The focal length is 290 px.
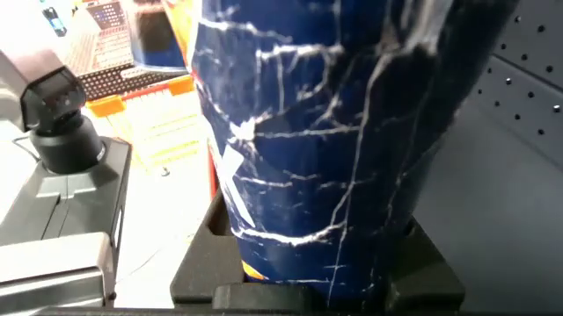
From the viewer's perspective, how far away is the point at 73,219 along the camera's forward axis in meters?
0.393

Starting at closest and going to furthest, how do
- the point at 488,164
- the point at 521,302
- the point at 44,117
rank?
the point at 521,302 → the point at 488,164 → the point at 44,117

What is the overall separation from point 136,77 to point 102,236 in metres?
0.430

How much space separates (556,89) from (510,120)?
4.7cm

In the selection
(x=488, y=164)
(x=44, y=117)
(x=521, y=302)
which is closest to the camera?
(x=521, y=302)

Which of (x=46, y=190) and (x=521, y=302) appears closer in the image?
(x=521, y=302)

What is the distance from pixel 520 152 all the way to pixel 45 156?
0.594 m

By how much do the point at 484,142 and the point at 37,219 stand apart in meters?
0.558

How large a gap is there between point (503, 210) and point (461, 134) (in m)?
0.100

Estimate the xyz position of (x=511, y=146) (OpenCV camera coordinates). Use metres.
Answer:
(0.235, -0.012, 0.288)

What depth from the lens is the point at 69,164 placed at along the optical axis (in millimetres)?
427

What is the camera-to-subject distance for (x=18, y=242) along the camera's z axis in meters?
0.360

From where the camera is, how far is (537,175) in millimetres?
258

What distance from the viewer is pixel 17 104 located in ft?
1.185

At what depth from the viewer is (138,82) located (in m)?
0.675

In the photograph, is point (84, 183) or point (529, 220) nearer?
point (529, 220)

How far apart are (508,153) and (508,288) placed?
14.5 cm

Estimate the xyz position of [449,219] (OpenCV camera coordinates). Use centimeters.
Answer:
(14.1, 5.1, 23.7)

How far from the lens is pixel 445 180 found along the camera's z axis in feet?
0.871

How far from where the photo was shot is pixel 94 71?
24.87 inches

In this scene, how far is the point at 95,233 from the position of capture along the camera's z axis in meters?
0.374

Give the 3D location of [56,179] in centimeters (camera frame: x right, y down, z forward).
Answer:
(-33.5, 3.2, 42.7)
